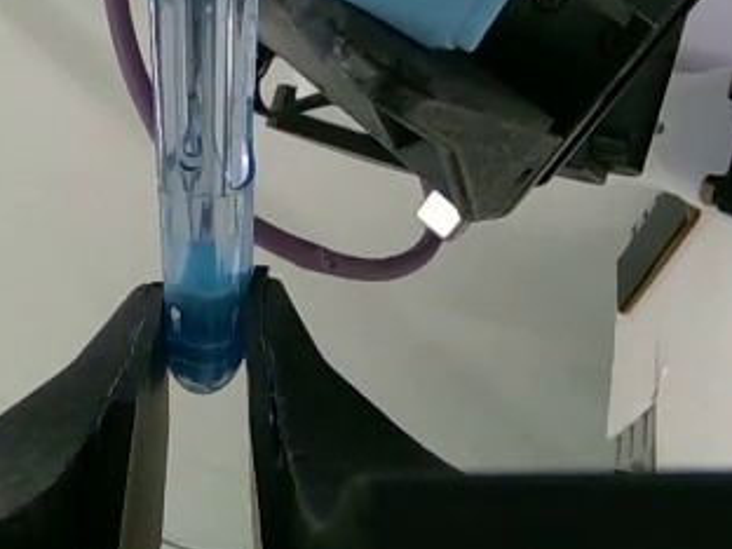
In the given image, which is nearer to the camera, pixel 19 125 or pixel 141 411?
pixel 141 411

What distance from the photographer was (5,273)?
59.34 inches

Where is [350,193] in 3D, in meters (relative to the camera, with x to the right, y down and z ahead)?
(-0.019, -0.095, 1.086)

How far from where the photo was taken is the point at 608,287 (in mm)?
1149

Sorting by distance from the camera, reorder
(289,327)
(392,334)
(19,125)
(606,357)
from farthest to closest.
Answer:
(392,334) > (606,357) > (19,125) > (289,327)

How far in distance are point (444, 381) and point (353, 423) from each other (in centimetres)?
137.3

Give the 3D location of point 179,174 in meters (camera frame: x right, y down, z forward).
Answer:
(-0.025, -0.013, 0.121)

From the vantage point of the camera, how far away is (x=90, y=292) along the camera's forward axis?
1479 millimetres

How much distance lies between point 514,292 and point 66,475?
1.159 metres

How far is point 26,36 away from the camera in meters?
0.970

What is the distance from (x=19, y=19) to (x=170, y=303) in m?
0.932

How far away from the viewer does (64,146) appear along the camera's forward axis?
3.741 feet

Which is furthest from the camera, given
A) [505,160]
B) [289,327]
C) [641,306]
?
[641,306]

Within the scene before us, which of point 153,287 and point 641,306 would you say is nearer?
point 153,287

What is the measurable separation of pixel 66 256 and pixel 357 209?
538 millimetres

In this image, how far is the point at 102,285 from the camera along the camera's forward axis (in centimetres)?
145.0

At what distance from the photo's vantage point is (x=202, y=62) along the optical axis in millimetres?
112

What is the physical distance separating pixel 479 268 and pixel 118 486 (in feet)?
3.665

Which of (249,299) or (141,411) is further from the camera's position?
(249,299)

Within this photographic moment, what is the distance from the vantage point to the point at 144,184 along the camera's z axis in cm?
117.5

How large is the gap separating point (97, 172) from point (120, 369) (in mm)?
1133

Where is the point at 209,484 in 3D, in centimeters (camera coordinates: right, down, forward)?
(-36.7, 48.7, 219.0)

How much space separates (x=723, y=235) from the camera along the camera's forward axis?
80.6 cm
